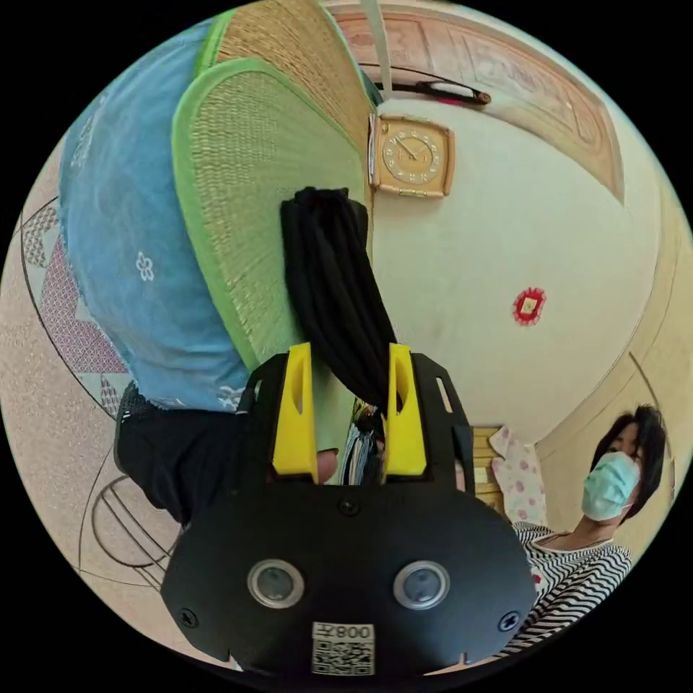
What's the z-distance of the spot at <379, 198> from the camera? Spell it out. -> ninety-three centimetres
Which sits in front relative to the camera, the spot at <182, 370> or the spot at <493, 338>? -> the spot at <182, 370>
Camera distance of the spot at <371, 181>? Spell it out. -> seventy-seven centimetres
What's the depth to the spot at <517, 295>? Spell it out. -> one hundred eight centimetres
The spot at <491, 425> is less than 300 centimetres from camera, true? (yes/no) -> yes
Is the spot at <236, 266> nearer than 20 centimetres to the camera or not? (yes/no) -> yes
